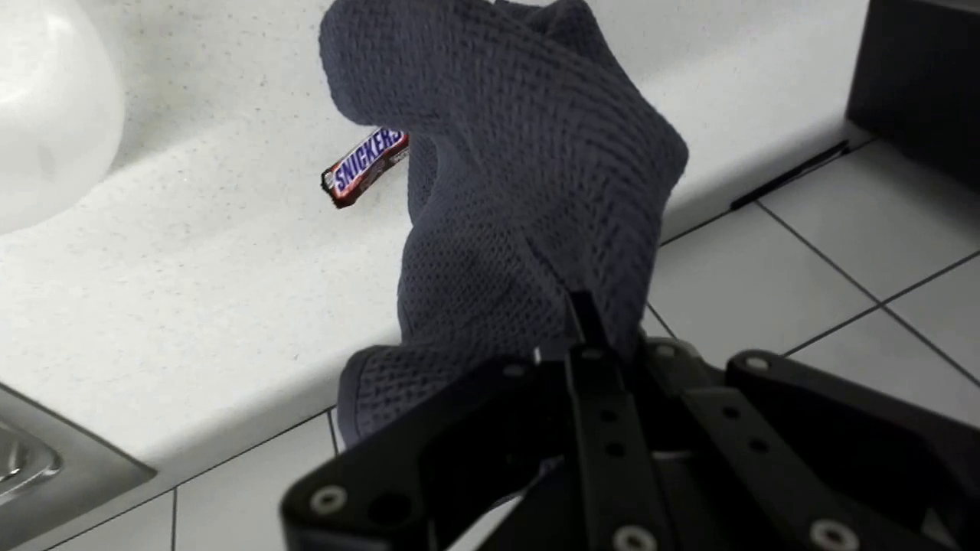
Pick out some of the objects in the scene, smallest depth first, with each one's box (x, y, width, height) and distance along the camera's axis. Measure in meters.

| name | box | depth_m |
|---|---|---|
| white plastic container | [0, 0, 124, 234] | 0.365 |
| Snickers candy bar | [322, 128, 87, 80] | 0.469 |
| stainless steel sink | [0, 385, 155, 166] | 0.587 |

